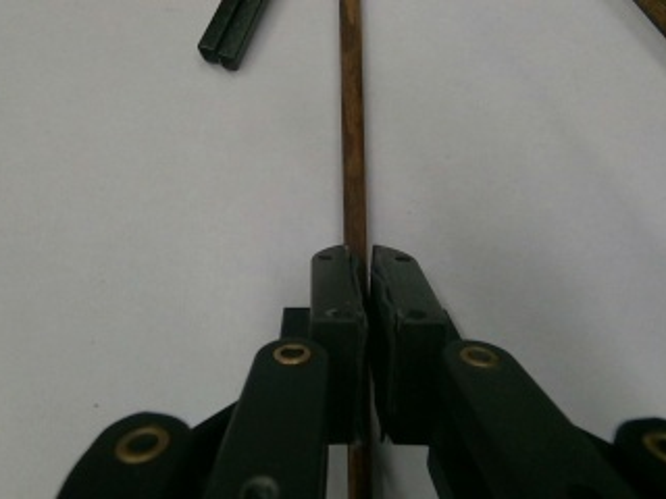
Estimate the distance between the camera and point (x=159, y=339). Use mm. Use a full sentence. In camera coordinates, point (x=159, y=339) has a depth of 106 millimetres.
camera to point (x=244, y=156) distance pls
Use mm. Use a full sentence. The photo places point (x=244, y=156) at a depth of 124 millimetres.
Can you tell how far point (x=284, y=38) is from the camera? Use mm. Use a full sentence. Point (x=284, y=38) appears at a camera distance of 139 millimetres.
